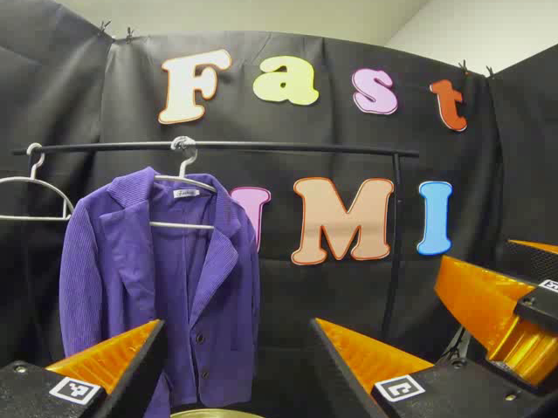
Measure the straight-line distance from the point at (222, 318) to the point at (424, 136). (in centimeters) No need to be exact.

91 cm

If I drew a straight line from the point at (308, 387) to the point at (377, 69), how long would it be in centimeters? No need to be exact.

136 cm

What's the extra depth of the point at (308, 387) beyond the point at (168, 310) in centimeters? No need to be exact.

34 cm

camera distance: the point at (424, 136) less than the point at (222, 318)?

No

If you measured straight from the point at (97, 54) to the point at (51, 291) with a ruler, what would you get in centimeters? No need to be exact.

100 cm

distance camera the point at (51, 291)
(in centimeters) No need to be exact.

61 cm

